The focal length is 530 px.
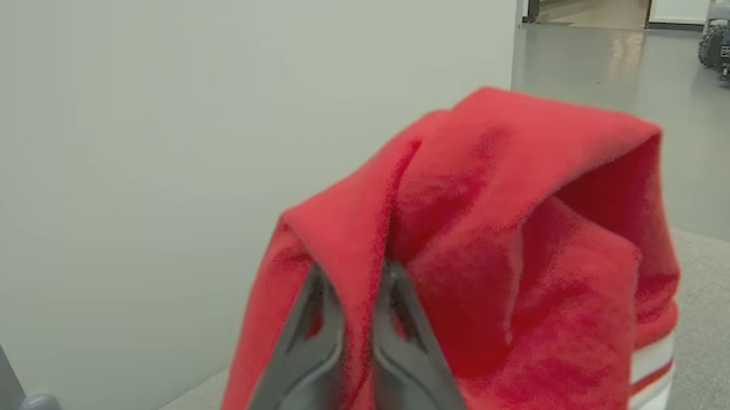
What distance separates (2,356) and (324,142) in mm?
463

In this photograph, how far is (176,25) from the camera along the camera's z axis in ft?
1.86

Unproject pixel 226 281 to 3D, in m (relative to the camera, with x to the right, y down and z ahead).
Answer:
(-0.183, 0.101, 0.683)

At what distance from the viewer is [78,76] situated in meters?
0.51

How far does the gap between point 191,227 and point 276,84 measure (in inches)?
8.16

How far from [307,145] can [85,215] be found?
29.4cm

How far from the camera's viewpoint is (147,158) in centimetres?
57.6

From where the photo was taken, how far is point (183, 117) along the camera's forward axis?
594mm

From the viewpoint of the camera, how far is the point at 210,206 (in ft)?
2.11

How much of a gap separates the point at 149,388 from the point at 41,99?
1.218 ft

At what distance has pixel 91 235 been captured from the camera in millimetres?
555

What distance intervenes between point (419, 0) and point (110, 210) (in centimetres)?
52.6

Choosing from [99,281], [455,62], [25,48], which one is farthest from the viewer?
[455,62]

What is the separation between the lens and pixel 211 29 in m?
0.59

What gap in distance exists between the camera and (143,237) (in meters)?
0.59

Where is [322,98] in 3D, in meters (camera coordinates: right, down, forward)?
(-0.058, -0.142, 0.719)

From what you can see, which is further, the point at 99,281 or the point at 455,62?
the point at 455,62

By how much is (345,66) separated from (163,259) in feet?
1.15

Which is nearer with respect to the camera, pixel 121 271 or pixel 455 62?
pixel 121 271

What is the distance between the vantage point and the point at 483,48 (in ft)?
3.03

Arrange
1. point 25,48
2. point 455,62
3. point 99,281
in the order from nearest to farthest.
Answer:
point 25,48, point 99,281, point 455,62

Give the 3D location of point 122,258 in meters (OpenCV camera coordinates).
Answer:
(-0.276, 0.061, 0.583)
